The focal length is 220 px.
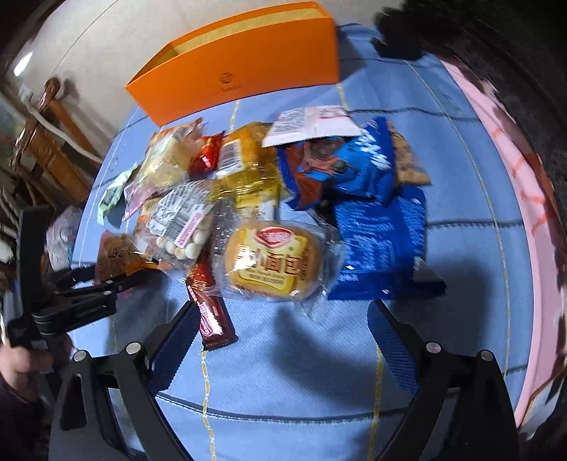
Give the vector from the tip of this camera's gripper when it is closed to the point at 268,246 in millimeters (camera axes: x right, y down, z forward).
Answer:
(-13, -34, 19)

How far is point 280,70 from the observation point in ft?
0.79

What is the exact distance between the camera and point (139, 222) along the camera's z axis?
199mm

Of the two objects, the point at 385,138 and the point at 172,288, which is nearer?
the point at 385,138

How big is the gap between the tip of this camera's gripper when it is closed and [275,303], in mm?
56

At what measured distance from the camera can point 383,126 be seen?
167mm

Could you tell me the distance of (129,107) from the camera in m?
0.45

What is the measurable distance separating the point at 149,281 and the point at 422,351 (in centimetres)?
26.2

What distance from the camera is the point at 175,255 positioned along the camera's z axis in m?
0.18

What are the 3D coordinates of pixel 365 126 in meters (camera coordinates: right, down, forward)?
(0.073, -0.105, 0.170)

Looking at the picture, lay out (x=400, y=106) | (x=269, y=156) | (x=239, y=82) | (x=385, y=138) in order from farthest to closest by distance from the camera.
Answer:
(x=239, y=82) > (x=400, y=106) > (x=269, y=156) > (x=385, y=138)

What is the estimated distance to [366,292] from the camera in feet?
0.45

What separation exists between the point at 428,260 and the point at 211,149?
0.849ft

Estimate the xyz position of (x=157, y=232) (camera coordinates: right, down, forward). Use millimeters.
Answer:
(-121, -9, 181)

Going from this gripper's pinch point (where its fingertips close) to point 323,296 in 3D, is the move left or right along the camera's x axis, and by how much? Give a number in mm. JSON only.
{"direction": "right", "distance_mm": 31}

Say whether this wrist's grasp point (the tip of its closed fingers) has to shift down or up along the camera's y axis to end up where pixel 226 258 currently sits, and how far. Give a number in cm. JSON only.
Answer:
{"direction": "up", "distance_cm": 2.4}

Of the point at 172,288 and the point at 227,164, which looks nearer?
the point at 227,164

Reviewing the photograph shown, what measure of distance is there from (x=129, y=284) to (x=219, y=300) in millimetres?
105

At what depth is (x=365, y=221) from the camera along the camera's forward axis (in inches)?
6.14

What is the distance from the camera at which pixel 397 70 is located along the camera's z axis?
25.1cm

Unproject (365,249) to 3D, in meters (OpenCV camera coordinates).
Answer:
(0.054, 0.005, 0.140)

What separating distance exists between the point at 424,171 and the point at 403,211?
0.223ft

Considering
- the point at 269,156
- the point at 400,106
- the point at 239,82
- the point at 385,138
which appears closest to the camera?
the point at 385,138

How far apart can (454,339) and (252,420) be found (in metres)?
0.20

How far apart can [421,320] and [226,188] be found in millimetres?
207

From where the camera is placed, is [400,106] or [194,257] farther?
[400,106]

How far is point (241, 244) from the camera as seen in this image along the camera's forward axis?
0.492 ft
